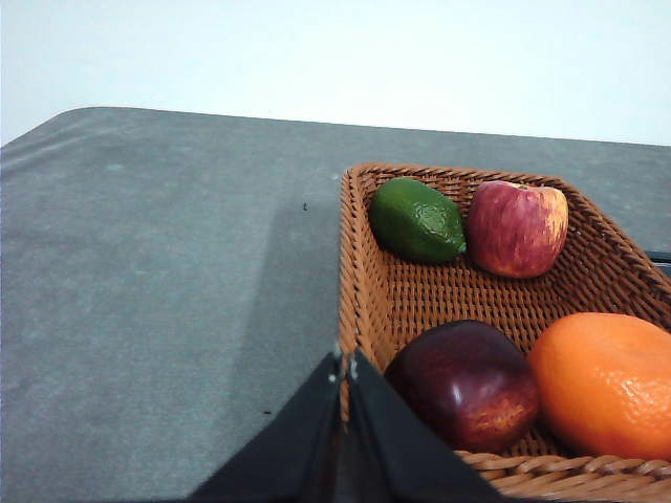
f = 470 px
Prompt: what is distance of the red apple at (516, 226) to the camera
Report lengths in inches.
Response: around 13.0 in

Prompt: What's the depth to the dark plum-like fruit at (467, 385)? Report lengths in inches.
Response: around 7.8 in

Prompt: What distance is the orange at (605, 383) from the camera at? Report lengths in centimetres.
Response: around 20.6 cm

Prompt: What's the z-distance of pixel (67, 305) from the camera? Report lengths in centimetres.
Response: around 31.9 cm

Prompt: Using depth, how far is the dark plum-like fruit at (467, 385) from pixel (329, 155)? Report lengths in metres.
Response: around 0.444 m

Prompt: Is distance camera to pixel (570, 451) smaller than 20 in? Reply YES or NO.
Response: YES

